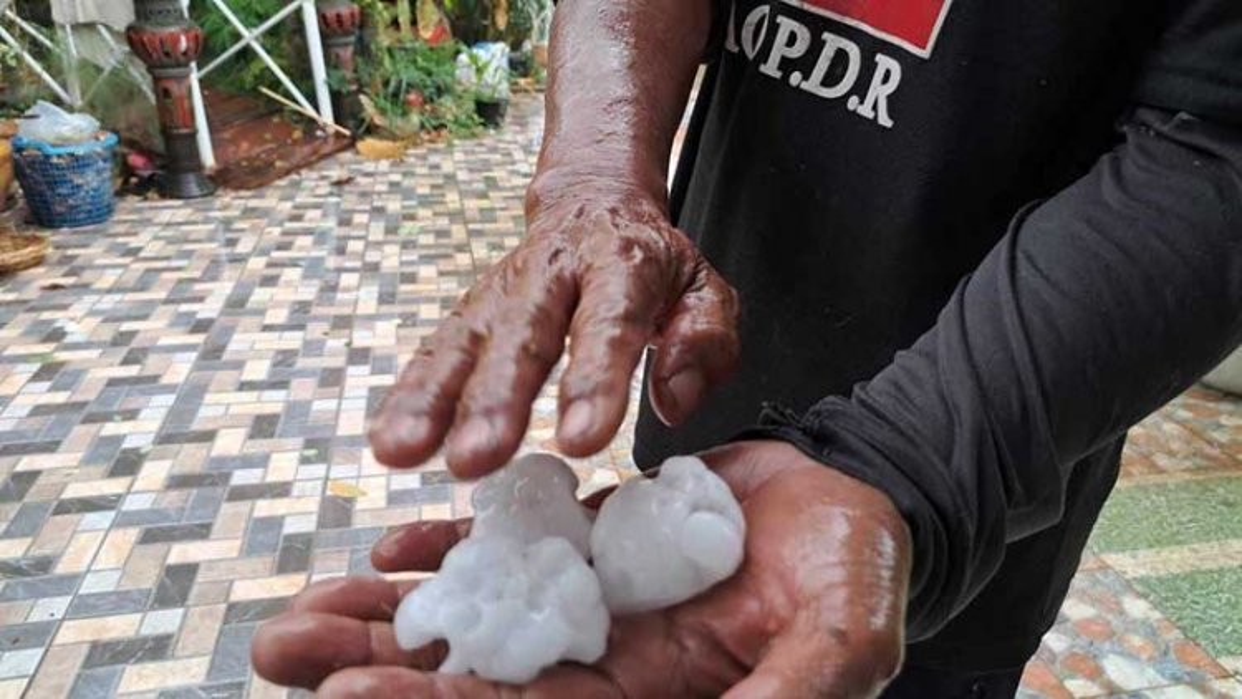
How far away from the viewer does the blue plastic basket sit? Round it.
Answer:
146 inches
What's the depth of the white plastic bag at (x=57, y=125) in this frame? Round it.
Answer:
147 inches
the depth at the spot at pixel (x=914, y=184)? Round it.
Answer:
43 inches
